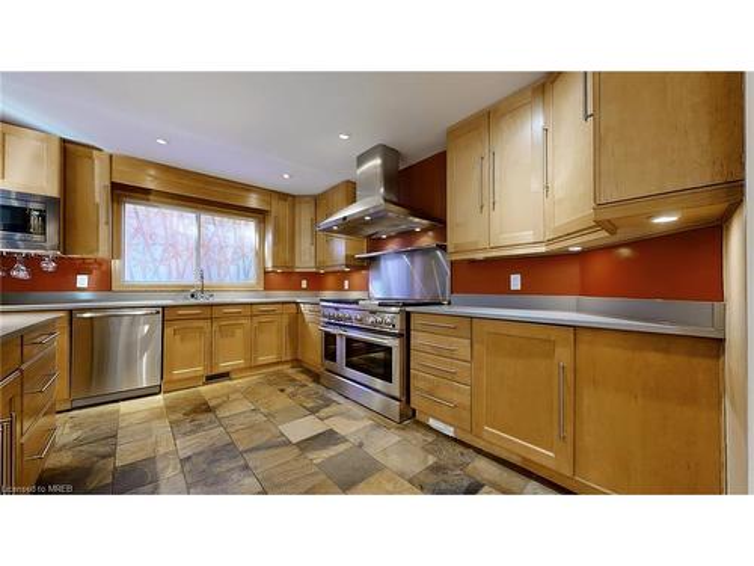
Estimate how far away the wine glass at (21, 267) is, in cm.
219.9
